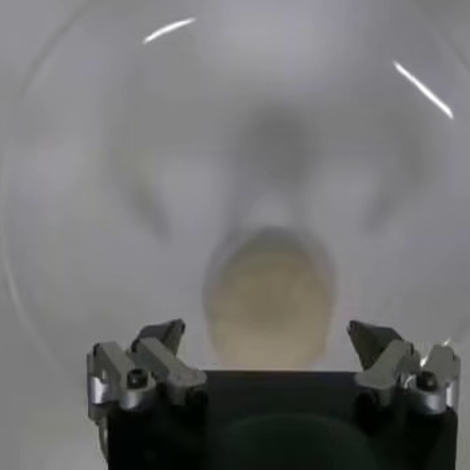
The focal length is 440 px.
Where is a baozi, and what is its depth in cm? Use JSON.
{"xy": [269, 301], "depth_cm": 29.4}
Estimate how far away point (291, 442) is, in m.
0.127
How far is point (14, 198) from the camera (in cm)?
26.5
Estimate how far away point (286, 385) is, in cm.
15.9
